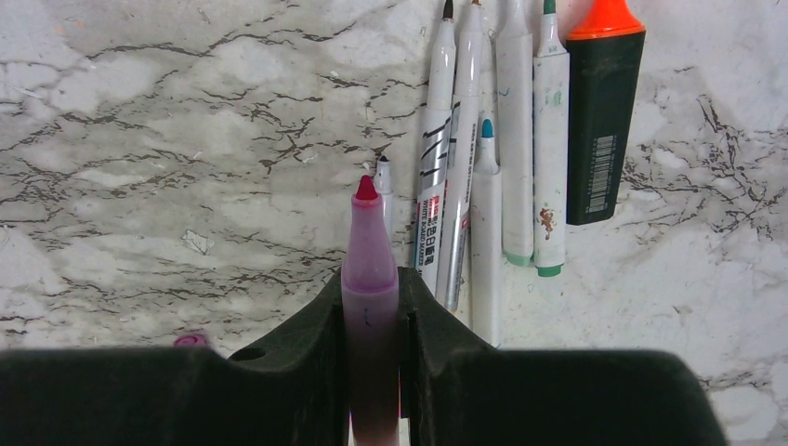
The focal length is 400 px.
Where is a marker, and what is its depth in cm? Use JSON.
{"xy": [370, 281], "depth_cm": 9.3}
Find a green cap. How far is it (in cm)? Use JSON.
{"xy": [551, 271], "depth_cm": 17.7}
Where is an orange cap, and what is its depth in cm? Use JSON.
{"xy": [609, 22], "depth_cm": 13.6}
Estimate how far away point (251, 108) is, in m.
0.140
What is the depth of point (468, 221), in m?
0.167
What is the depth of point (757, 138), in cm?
17.9
